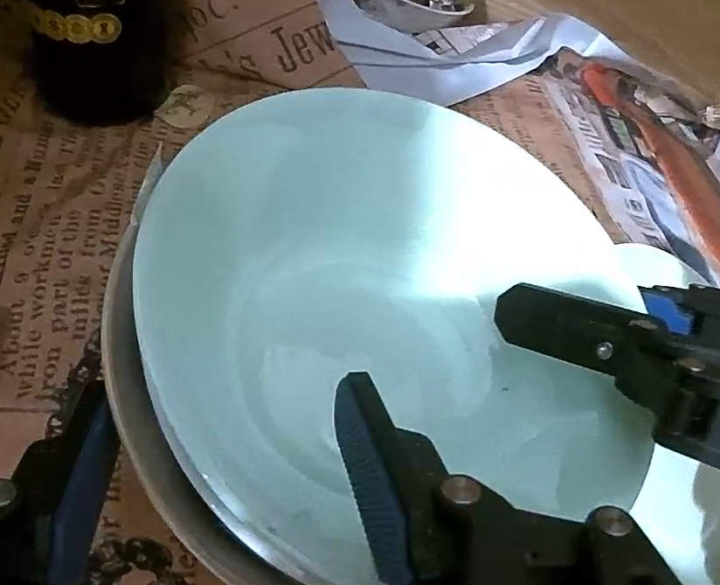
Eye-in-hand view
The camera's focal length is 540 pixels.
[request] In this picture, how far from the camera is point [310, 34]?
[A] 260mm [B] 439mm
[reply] A
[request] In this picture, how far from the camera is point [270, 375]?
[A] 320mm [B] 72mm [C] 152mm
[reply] C
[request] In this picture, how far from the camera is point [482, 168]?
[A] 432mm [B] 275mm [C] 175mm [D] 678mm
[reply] C
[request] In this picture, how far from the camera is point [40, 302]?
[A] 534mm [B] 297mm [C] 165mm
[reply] C
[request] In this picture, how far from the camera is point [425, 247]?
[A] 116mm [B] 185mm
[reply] B
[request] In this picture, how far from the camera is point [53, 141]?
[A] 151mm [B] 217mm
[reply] B
